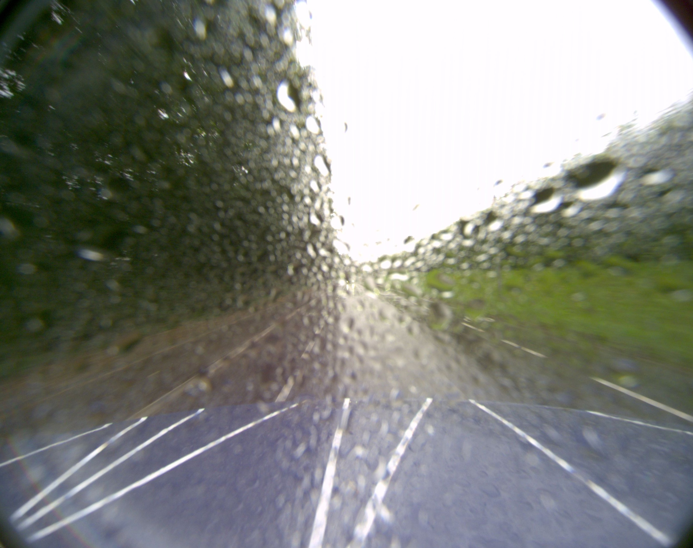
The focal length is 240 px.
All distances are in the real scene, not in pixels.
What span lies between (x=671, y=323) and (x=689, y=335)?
0.42 m

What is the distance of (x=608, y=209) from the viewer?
735cm

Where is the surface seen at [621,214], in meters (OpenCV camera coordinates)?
(7.74, -1.75, 6.89)

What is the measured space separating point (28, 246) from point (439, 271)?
934 inches

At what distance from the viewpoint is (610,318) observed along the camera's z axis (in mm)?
5433

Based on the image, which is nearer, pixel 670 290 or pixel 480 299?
pixel 670 290

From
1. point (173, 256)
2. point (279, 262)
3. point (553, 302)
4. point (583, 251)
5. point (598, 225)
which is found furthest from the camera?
point (279, 262)

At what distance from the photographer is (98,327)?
440cm

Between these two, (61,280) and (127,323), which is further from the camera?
(127,323)

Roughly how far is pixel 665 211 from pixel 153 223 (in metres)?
12.5

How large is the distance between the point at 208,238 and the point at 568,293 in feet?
34.3

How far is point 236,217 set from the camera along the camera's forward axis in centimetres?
992

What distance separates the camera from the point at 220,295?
8531mm

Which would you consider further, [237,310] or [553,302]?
[237,310]

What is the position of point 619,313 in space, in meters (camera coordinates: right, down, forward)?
(6.07, 0.82, 5.43)

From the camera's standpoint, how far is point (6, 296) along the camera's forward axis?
361 cm

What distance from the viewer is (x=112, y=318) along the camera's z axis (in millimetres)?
5155

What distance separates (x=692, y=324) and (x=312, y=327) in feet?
26.7

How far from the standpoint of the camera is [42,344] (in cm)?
387

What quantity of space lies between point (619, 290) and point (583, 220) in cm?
329

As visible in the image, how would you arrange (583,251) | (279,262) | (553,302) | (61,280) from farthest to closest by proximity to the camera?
(279,262)
(583,251)
(553,302)
(61,280)

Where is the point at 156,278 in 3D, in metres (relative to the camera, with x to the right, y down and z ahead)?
(-5.21, 0.06, 6.63)

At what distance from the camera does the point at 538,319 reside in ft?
21.2
